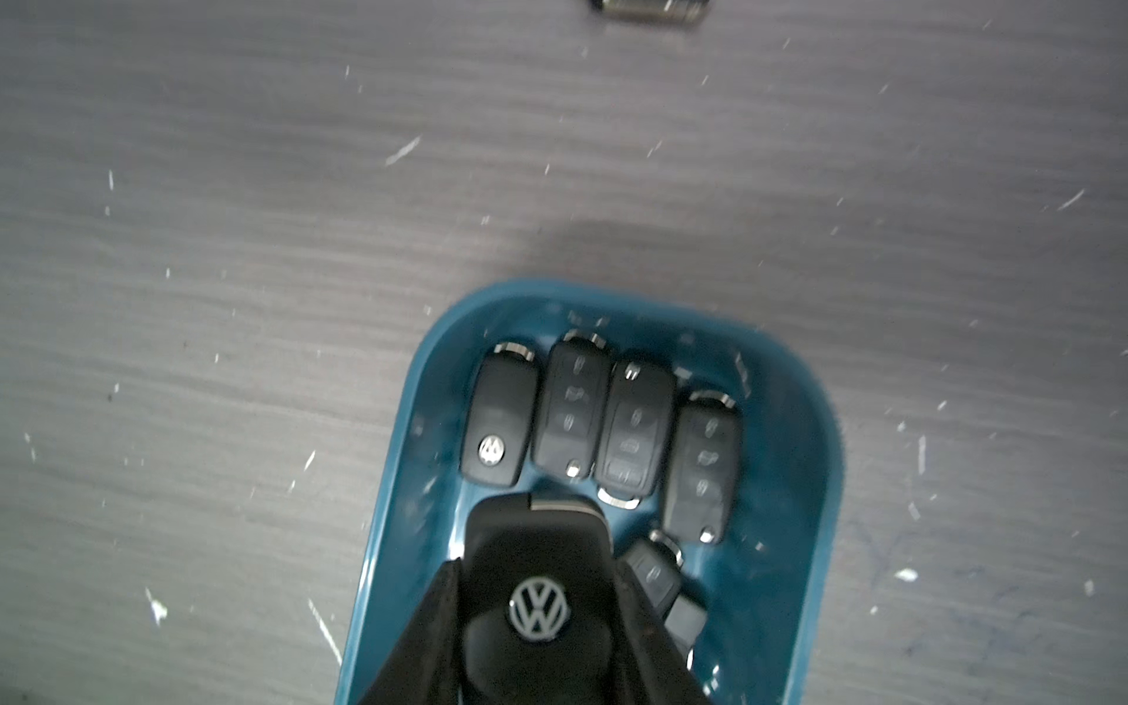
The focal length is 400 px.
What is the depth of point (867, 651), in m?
0.196
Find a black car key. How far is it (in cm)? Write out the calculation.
Position in the image: (495, 442)
Opposite edges: (469, 408), (532, 419)
Apparent size = sqrt((532 - 469)^2 + (419 - 408)^2) = 64 px
True size ≈ 3.0 cm
Distance from the camera = focal length * true size / apparent size = 400 * 3.0 / 64 = 18.8 cm
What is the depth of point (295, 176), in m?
0.230
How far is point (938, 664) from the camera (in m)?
0.192
